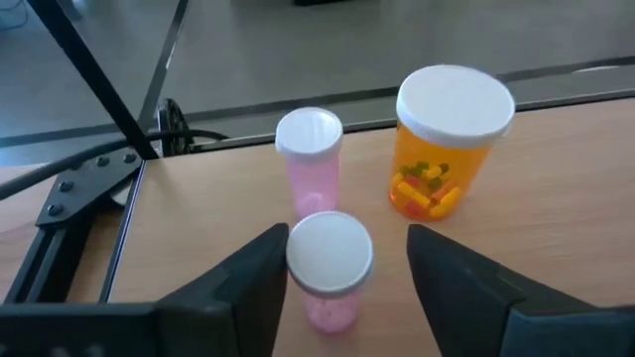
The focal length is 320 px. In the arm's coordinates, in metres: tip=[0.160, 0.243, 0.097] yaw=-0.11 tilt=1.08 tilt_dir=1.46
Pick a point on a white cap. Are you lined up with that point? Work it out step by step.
White cap: at (327, 268)
Where the gripper would land if lowered vertically: (350, 237)
Gap right in the image ≈ -0.008 m
Gap up in the image ≈ -0.016 m
Image right, in the arm's axes = (cos(yaw), sin(yaw)) = (cos(-0.11), sin(-0.11)) = (0.994, -0.110)
Image up, in the arm's axes = (-sin(yaw), cos(yaw)) = (0.110, 0.994)
Move = gap right × image right + gap up × image up = -0.008 × (0.994, -0.110) + (-0.016) × (0.110, 0.994) = (-0.010, -0.015) m
New position = tip + move = (0.160, 0.243) + (-0.010, -0.015) = (0.150, 0.228) m
Distance to move = √((-0.010)² + (-0.015)²) = 0.018 m
Lined up (within 0.02 m)? 0.018 < 0.02, so yes
